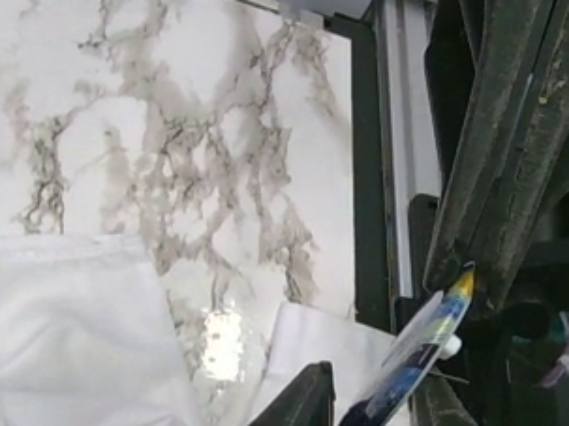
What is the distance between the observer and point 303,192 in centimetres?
53.6

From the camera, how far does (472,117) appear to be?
0.120m

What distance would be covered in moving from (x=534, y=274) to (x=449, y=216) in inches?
11.86

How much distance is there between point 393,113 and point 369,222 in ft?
0.362

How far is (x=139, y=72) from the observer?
537mm

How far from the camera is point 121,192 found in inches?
19.13

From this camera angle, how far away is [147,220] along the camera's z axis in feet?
1.583

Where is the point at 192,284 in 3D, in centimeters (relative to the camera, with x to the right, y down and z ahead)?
(-5.6, 4.5, 47.0)

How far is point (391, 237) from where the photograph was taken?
54.6cm

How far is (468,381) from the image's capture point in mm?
493

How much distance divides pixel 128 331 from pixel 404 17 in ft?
1.289

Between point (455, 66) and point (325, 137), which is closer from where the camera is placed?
point (455, 66)

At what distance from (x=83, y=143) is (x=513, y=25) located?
0.409 metres

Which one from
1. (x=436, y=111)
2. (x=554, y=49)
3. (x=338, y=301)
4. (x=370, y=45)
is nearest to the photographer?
(x=554, y=49)

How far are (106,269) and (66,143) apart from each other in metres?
0.091

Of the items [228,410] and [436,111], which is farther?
[228,410]

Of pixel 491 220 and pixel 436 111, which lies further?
pixel 436 111

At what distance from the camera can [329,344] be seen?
0.477m

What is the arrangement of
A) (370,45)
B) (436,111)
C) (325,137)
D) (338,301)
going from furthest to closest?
(370,45), (325,137), (338,301), (436,111)

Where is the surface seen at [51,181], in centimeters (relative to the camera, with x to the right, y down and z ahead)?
(-13.8, -1.8, 47.4)

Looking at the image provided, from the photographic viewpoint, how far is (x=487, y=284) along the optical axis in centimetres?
12.3

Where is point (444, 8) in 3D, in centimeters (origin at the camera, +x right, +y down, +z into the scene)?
(3.7, -4.8, 17.3)

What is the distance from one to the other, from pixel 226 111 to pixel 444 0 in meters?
0.383
